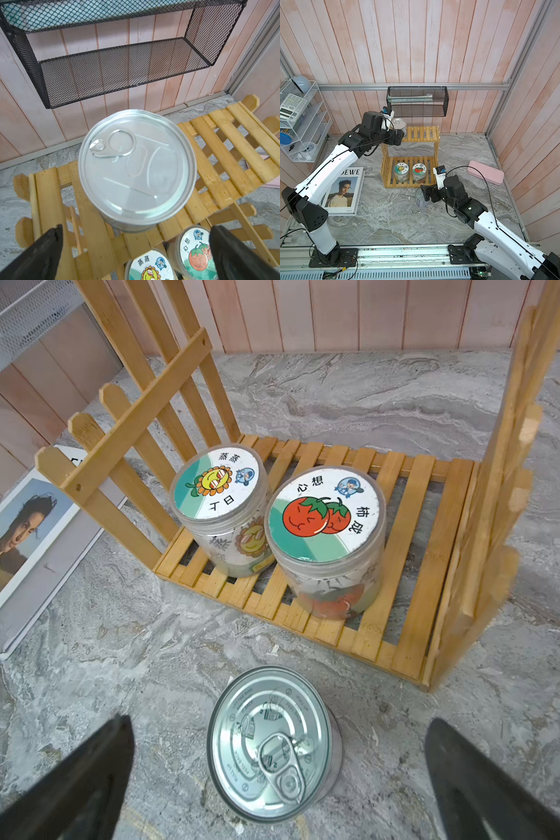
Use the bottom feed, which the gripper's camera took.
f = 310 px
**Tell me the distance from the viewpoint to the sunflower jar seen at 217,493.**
approx. 251 mm

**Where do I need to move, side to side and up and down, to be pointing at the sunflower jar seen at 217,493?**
left 51 mm; up 18 mm

